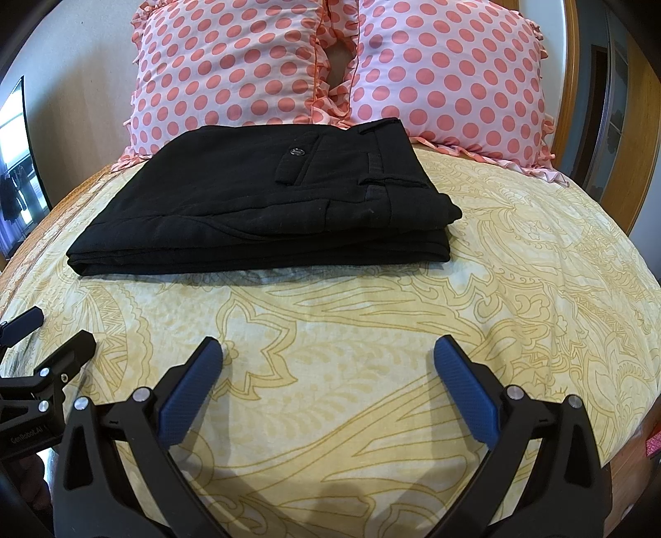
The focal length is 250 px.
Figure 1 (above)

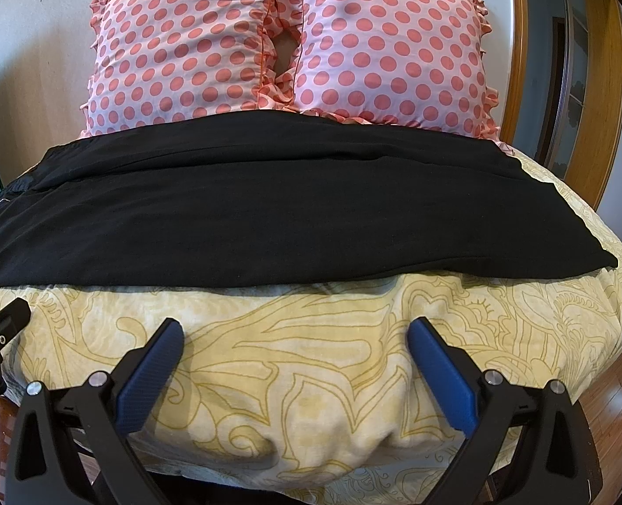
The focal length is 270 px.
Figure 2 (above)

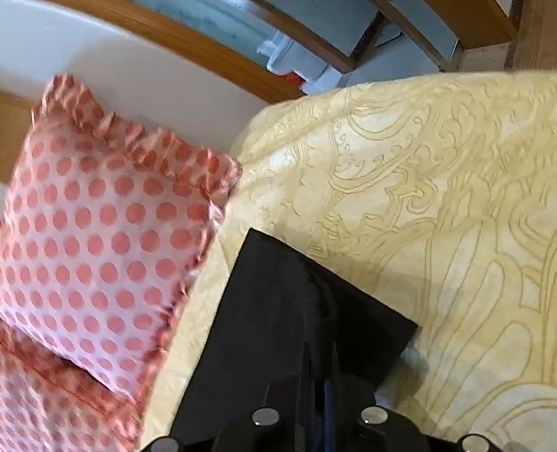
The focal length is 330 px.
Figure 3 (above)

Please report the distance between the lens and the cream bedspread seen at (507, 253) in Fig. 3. 3.6 inches.
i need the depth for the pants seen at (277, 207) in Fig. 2 7.3 inches.
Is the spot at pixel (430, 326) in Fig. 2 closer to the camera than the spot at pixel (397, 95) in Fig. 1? Yes.
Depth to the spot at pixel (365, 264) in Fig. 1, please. 5.8 inches.
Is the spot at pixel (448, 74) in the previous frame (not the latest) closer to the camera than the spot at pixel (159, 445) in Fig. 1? No.
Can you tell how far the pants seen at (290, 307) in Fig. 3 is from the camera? 7.2 inches.
